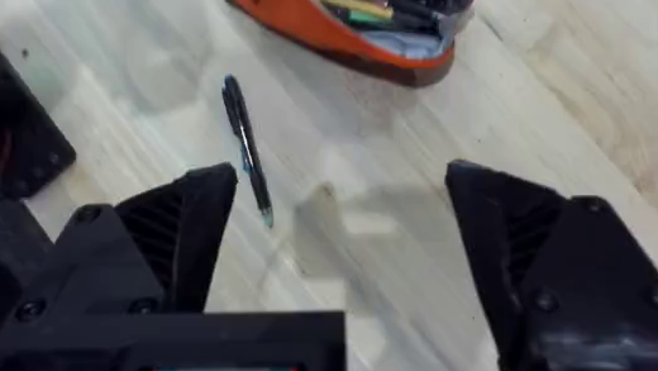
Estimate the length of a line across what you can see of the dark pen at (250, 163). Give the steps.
Physical span ≈ 14.4 cm
Edges: (227, 76), (268, 225)
Span in the image = √((268 − 227)² + (225 − 76)²) = 155 px
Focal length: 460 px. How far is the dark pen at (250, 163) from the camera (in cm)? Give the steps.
Distance = focal length × physical span ÷ span in the image = 460 × 14.4 ÷ 155 = 42.7 cm
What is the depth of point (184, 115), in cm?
44.3
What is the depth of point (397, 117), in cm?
42.3
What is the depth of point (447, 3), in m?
0.379
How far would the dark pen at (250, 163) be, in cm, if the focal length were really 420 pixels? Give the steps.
Distance = focal length × physical span ÷ span in the image = 420 × 14.4 ÷ 155 = 39.0 cm
